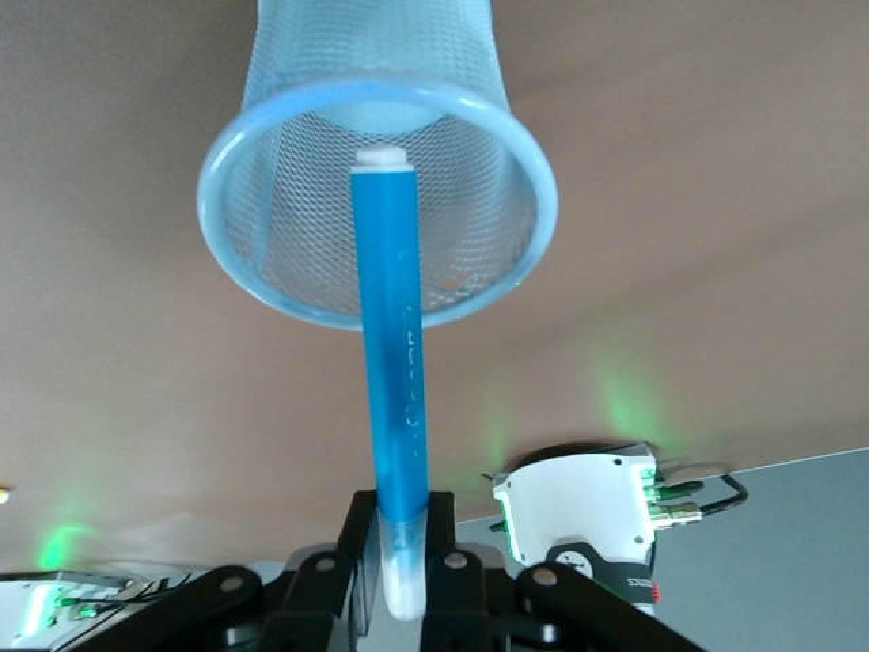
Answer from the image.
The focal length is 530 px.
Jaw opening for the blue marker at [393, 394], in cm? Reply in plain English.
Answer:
Side to side, the width of the blue marker at [393, 394] is about 1.5 centimetres.
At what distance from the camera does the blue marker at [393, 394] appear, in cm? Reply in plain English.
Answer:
The blue marker at [393, 394] lies at roughly 13.6 centimetres from the camera.
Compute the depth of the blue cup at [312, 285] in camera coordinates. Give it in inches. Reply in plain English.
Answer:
Looking through the camera, the blue cup at [312, 285] is about 6.6 inches away.
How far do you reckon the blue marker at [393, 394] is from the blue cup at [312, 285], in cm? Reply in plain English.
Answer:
Measured in 3D, the distance from the blue marker at [393, 394] to the blue cup at [312, 285] is 5.1 centimetres.
